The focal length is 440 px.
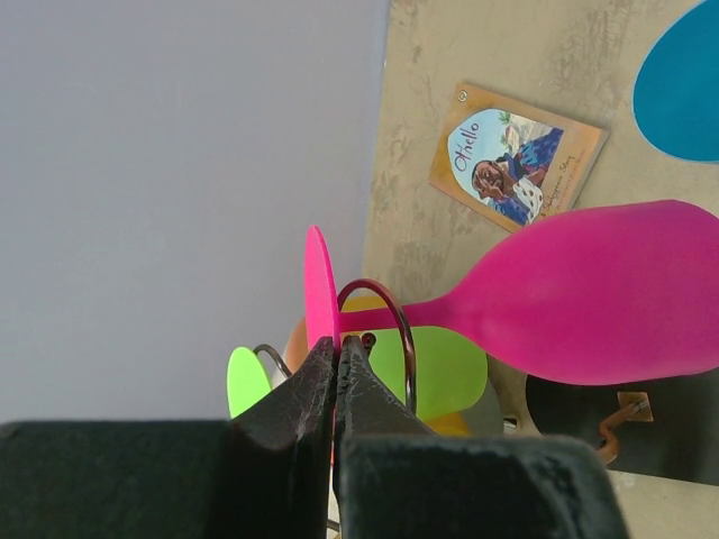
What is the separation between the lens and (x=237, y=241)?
0.607 m

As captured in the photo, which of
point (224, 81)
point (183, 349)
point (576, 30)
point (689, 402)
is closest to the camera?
point (689, 402)

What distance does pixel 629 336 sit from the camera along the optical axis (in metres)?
0.158

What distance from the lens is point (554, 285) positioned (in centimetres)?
15.5

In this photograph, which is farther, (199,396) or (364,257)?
(364,257)

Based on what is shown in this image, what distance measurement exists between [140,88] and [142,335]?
0.989 ft

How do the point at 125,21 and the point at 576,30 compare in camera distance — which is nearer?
the point at 576,30

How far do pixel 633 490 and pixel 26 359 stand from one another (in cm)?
65.3

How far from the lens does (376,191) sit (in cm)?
68.1

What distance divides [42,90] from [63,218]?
13.3cm

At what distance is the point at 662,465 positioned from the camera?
0.368 meters

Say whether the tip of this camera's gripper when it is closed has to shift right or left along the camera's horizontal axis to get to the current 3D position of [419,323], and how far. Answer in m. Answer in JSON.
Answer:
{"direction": "right", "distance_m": 0.029}

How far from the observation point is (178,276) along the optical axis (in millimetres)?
571

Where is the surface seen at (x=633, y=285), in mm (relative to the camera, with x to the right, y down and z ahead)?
(98, 5, 158)

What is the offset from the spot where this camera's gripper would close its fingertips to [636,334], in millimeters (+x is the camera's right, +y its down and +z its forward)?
(107, -3, 10)

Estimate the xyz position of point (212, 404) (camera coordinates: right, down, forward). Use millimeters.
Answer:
(-224, 193, 639)

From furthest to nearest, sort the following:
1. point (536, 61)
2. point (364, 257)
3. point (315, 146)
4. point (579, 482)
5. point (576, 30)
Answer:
point (364, 257), point (315, 146), point (536, 61), point (576, 30), point (579, 482)

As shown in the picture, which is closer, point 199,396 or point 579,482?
point 579,482

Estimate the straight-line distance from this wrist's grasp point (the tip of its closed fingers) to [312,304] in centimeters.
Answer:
3.1

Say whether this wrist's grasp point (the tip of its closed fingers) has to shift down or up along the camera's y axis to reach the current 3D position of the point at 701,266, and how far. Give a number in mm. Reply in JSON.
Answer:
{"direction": "up", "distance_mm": 27}

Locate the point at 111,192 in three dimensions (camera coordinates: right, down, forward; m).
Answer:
(-0.296, -0.094, 0.506)

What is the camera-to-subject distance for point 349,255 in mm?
718

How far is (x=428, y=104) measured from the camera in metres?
0.582

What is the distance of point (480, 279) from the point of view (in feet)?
0.538

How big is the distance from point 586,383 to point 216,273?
0.521 metres

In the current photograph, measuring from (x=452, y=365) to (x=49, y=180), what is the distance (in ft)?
1.526

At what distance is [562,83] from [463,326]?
38.3 cm
